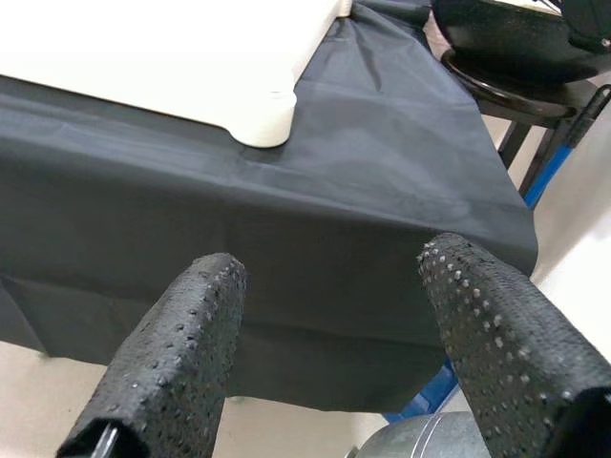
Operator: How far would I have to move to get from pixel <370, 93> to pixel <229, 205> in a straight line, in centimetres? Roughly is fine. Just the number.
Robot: 23
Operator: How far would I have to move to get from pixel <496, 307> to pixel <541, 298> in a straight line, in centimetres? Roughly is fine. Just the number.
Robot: 1
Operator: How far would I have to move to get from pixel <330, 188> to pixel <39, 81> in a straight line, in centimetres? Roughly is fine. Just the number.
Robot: 28
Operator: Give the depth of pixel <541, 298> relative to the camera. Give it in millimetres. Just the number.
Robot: 71
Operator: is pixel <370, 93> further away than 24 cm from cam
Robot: Yes.
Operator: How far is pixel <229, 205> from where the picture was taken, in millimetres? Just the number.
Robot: 323
